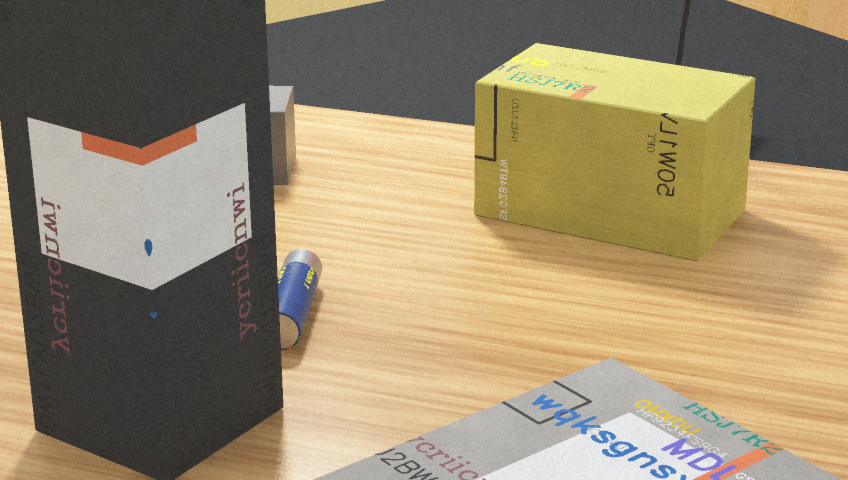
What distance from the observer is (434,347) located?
745 mm

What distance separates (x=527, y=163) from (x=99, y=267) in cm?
28.2

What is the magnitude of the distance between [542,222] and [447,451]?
248 millimetres

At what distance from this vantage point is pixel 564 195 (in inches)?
33.21

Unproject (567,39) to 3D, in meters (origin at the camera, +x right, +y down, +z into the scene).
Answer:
(0.094, -0.132, 1.138)

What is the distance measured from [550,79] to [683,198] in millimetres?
90

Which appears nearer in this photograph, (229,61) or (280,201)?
(229,61)

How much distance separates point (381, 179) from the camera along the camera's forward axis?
3.013 ft

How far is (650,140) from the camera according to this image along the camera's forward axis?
0.81 meters

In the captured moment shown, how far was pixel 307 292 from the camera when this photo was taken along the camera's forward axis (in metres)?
0.76

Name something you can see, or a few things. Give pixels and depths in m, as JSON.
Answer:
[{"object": "box", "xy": [613, 148], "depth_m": 0.821}]

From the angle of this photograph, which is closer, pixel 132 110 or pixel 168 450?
pixel 132 110

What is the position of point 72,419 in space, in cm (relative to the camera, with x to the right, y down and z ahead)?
(-13.5, 6.9, 66.6)

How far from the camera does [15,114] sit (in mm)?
622

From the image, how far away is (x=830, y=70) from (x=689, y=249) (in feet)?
1.00

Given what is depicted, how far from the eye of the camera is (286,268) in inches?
30.62

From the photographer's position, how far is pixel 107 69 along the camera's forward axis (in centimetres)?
58.7

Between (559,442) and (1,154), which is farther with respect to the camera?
(1,154)
